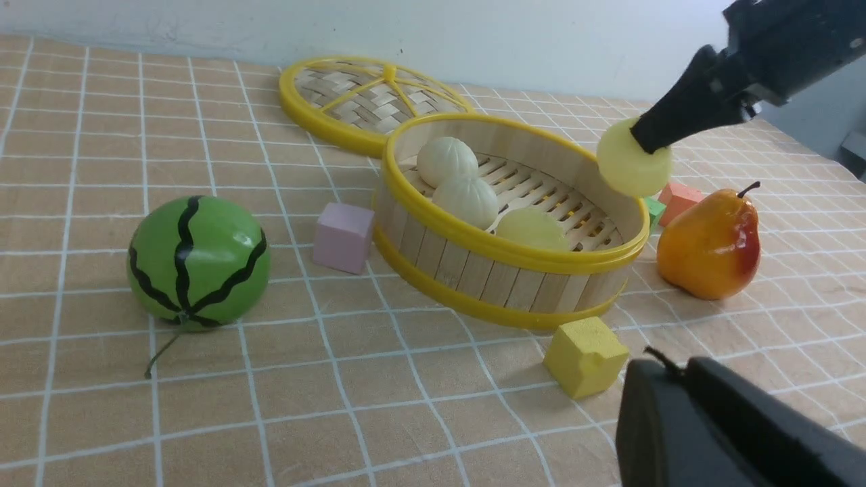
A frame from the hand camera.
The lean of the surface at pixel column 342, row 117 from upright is 78 degrees.
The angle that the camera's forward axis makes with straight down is 57 degrees.
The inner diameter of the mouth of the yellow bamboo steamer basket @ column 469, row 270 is 20.8cm.
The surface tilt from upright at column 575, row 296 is 0 degrees.
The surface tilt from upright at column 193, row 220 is 74 degrees.
